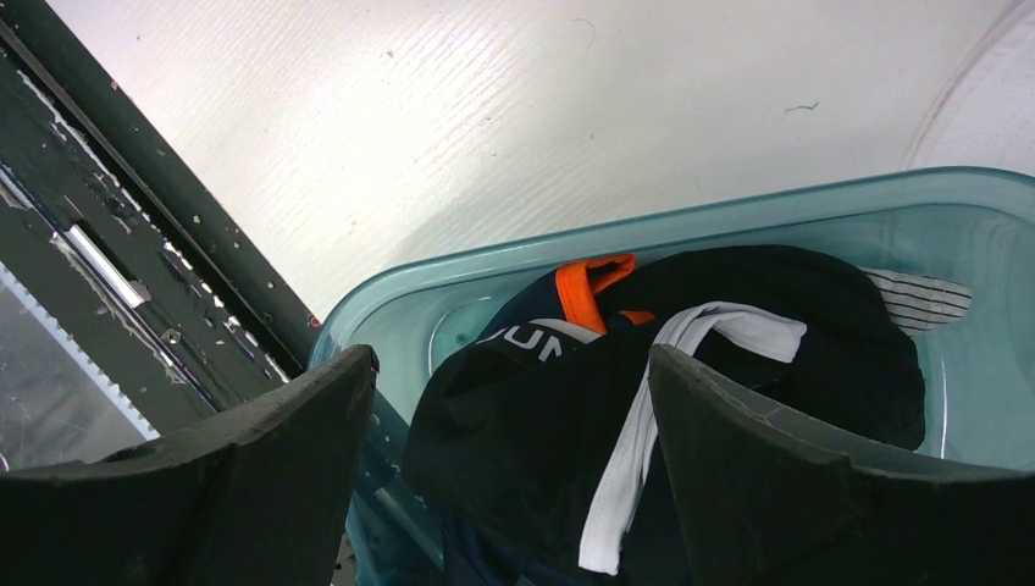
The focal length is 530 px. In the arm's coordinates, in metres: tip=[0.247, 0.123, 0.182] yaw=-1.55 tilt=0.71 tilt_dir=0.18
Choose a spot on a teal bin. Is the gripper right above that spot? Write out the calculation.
Teal bin: at (933, 241)
Spot straight below the gripper: (547, 277)
Error right in the image: about 0.195 m
Error up in the image: about 0.021 m
Image right, in the arm's axes = (cos(yaw), sin(yaw)) = (cos(-1.55), sin(-1.55)) = (0.021, -1.000)
Image up, in the arm's axes = (-sin(yaw), cos(yaw)) = (1.000, 0.021)
Move = error right * image right + error up * image up = 0.195 * (0.021, -1.000) + 0.021 * (1.000, 0.021) = (0.025, -0.195) m
Target = tip + move = (0.247, 0.123) + (0.025, -0.195) = (0.272, -0.072) m
Length of the move = sqrt(0.025^2 + (-0.195)^2) = 0.197 m
Lined up (within 0.02 m)? 0.197 >= 0.02, so no
